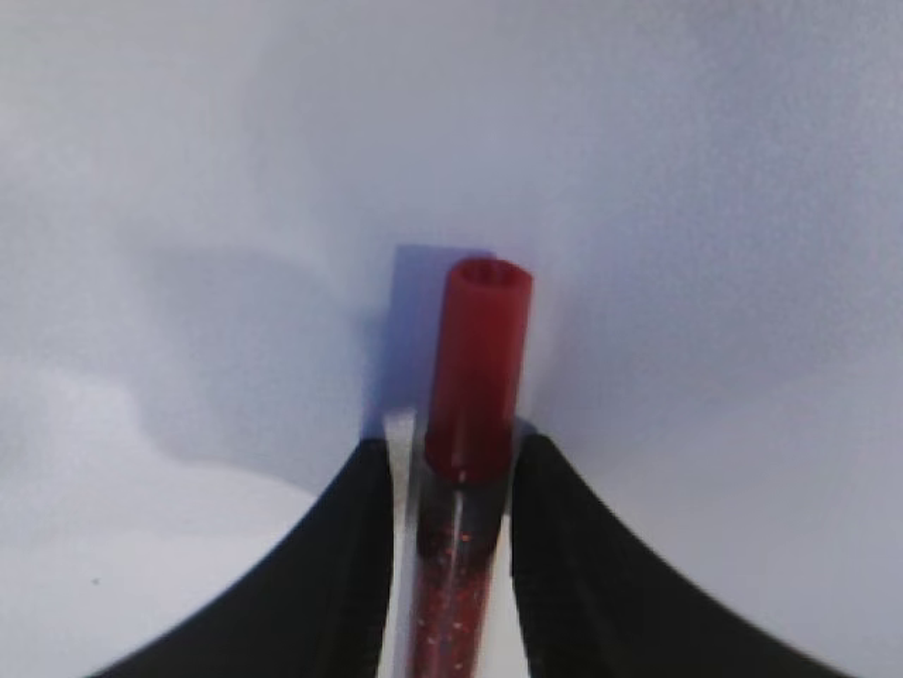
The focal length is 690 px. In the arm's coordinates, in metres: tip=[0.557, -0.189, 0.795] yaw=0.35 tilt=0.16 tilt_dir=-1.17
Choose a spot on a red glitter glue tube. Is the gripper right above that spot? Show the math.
Red glitter glue tube: at (487, 290)
Going straight down, the gripper lands at: (447, 457)
Gap right in the picture ≈ 0.005 m
Gap up in the picture ≈ 0.040 m
Picture right, in the arm's axes = (cos(yaw), sin(yaw)) = (cos(0.35), sin(0.35)) = (0.939, 0.343)
Picture up, in the arm's axes = (-sin(yaw), cos(yaw)) = (-0.343, 0.939)
Move = gap right × picture right + gap up × picture up = 0.005 × (0.939, 0.343) + 0.040 × (-0.343, 0.939) = (-0.009, 0.039) m
New position = tip + move = (0.557, -0.189) + (-0.009, 0.039) = (0.548, -0.150) m
Length of the move = √((-0.009)² + 0.039²) = 0.040 m
Lined up (within 0.02 m)? 0.040 ≥ 0.02, so no
